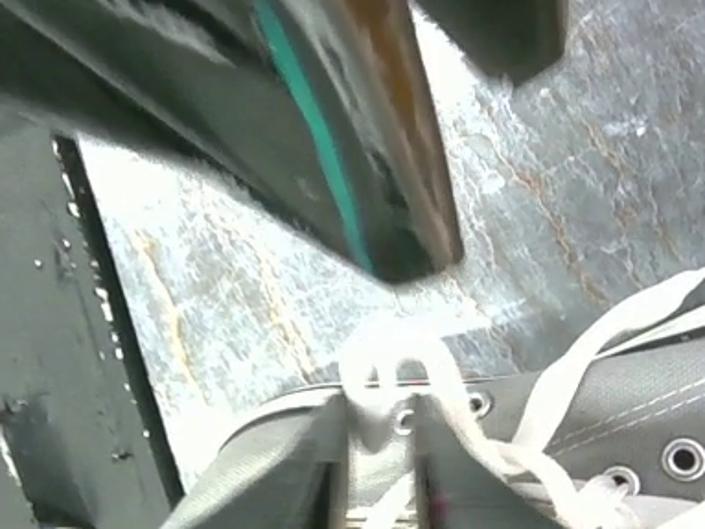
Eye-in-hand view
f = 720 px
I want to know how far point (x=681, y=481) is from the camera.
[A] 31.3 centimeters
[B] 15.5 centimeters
[B] 15.5 centimeters

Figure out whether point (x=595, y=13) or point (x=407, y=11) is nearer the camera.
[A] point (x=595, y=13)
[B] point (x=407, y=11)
[B] point (x=407, y=11)

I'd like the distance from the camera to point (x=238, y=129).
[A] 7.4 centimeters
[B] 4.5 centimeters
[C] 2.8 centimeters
[A] 7.4 centimeters

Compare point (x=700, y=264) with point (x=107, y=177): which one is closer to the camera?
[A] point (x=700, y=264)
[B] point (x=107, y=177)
[A] point (x=700, y=264)

